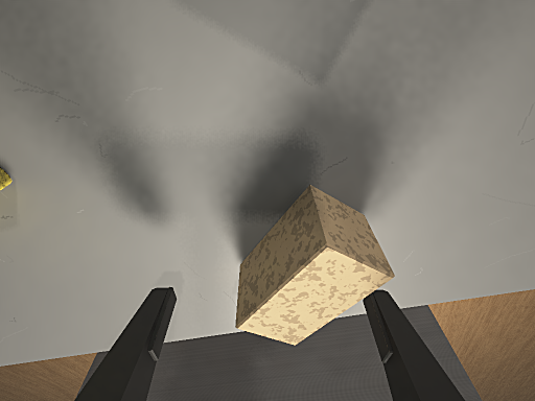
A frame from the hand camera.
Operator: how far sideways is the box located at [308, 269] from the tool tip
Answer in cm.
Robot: 1.3 centimeters right.
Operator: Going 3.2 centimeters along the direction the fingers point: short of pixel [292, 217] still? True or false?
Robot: False.
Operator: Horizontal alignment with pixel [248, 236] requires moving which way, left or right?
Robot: Left.
